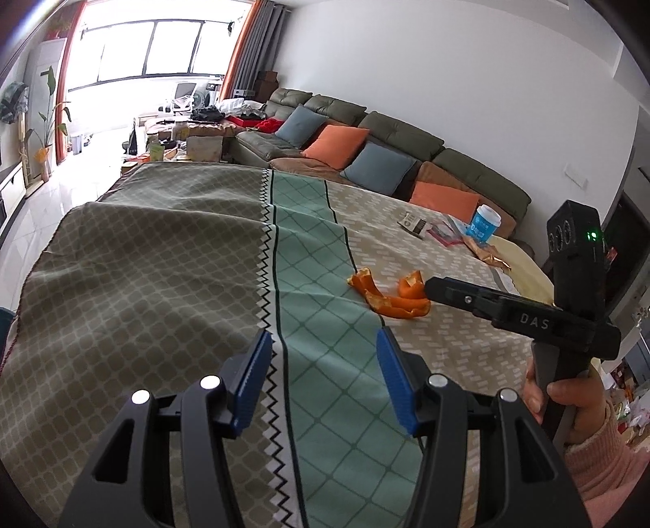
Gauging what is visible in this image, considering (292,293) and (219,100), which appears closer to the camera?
(292,293)

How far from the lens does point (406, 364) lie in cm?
8.6

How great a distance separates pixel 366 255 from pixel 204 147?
38.44 inches

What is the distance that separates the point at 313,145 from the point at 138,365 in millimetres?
1997

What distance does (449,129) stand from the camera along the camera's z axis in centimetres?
147.2

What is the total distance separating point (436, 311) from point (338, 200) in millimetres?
215

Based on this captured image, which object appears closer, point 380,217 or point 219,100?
point 380,217

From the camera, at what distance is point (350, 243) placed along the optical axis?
0.28 m

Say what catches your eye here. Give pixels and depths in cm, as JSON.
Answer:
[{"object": "long green sofa", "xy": [386, 134], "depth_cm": 164.3}]

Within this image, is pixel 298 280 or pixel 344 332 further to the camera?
pixel 298 280

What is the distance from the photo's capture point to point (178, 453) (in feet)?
0.28

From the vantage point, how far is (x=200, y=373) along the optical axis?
0.12 metres

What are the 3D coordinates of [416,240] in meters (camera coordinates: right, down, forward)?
(0.132, -0.044, 0.349)

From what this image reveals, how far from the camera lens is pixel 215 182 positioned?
28.8 cm

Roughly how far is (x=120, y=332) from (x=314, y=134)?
2172mm

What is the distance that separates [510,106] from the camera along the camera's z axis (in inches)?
42.36

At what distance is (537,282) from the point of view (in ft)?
1.38

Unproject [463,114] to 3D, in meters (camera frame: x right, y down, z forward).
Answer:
(0.993, -1.128, 1.352)
